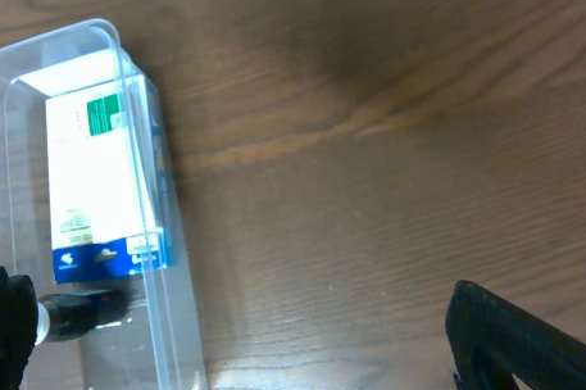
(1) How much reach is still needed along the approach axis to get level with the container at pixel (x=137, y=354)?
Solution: 182 millimetres from the fingertips.
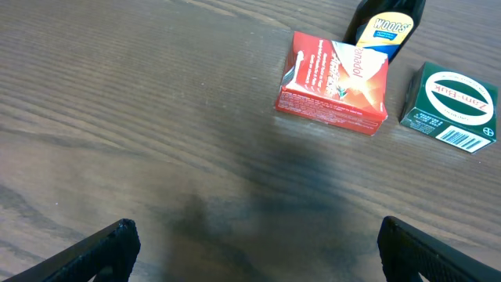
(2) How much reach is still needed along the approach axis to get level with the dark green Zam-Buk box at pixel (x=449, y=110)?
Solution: 125 millimetres from the fingertips.
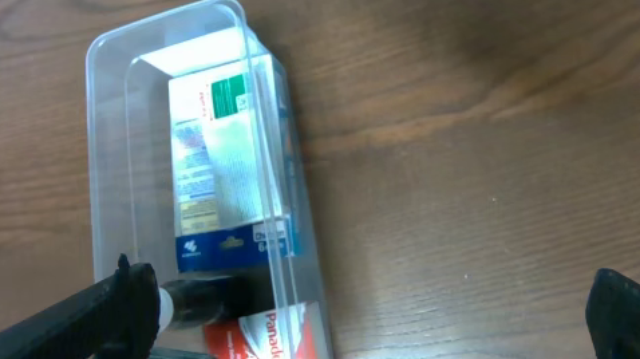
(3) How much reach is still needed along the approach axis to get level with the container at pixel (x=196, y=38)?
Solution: 275 millimetres from the fingertips.
